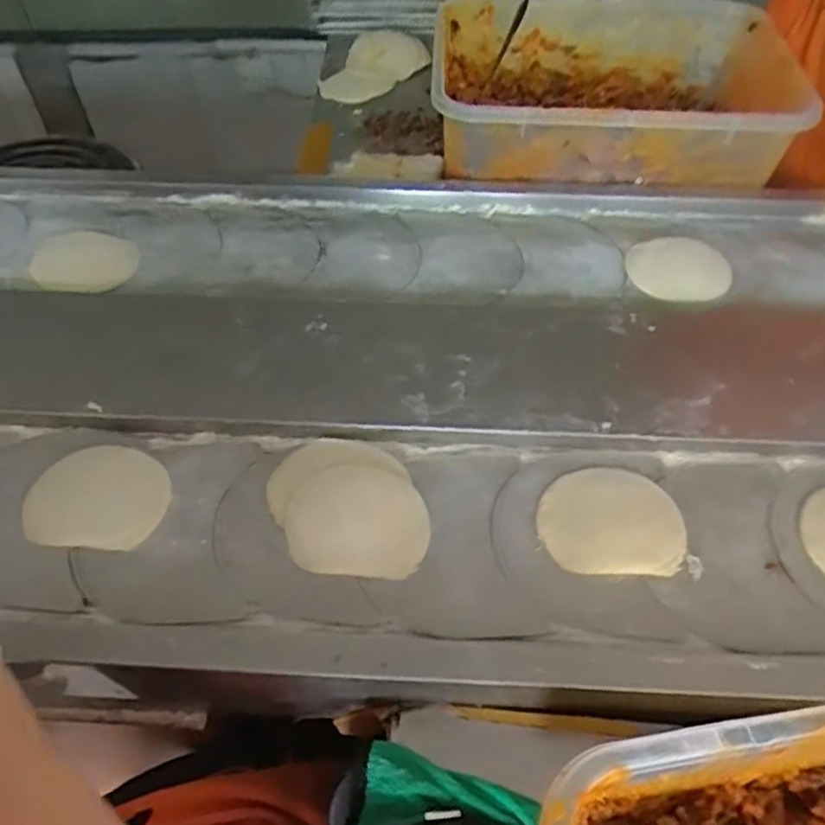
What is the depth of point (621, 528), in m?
0.480
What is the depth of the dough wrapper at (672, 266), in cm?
64.4
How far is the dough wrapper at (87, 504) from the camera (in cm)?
49.1
